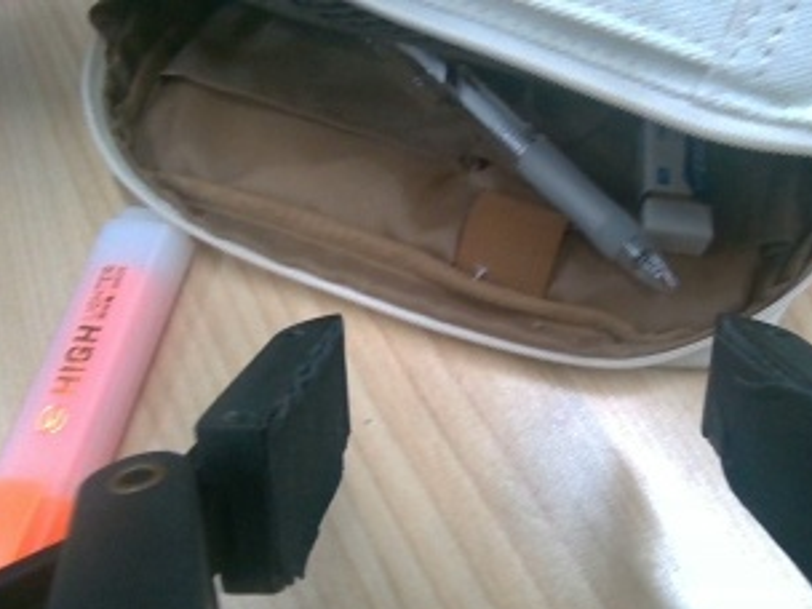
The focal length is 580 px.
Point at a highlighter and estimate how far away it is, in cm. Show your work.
Position in the image: (68, 434)
Opposite edges: (26, 398), (118, 442)
Apparent size = √((118 − 26)² + (442 − 398)²) = 102 px
True size ≈ 2.4 cm
Distance from the camera = focal length × true size ÷ apparent size = 580 × 2.4 ÷ 102 = 13.6 cm
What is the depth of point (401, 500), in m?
0.14
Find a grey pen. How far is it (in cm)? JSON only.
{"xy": [610, 228], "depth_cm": 14.7}
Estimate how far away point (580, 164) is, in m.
0.17
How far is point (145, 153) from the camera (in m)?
0.17
